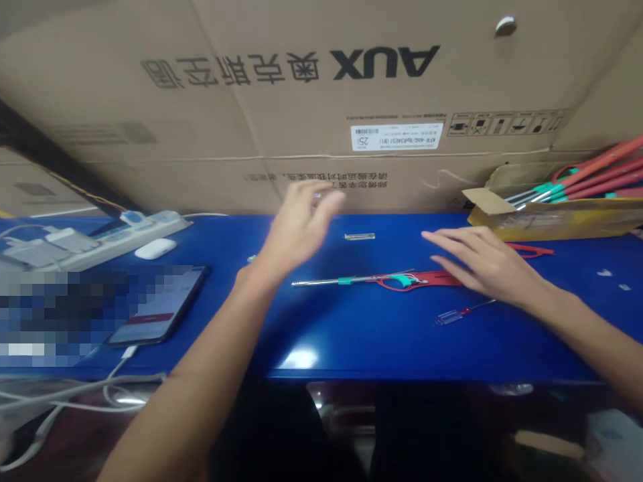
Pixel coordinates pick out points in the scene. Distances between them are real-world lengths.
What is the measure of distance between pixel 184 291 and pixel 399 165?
455mm

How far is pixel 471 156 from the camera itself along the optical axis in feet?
1.10

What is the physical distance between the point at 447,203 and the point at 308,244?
14.69 inches

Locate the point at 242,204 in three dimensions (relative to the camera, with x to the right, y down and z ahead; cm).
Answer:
(-17.2, -11.0, 53.3)

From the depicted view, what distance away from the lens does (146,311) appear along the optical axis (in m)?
0.36

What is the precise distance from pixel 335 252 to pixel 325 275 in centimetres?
6.4

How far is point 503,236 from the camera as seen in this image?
341 millimetres

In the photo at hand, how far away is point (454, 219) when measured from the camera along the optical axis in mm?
439

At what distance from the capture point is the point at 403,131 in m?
0.33

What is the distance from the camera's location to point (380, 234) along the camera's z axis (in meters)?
0.42

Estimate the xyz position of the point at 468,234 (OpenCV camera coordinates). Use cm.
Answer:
(16.8, -1.1, 22.0)

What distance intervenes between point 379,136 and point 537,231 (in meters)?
0.35

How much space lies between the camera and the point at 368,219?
1.534 ft

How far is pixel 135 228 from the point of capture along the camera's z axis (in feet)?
1.68

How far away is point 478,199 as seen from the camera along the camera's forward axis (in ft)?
1.09

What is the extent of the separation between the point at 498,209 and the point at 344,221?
0.944ft

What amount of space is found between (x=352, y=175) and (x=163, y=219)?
1.395ft

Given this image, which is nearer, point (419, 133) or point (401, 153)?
point (419, 133)

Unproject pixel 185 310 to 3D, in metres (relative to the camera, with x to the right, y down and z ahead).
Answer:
(-0.194, 0.136, 0.361)
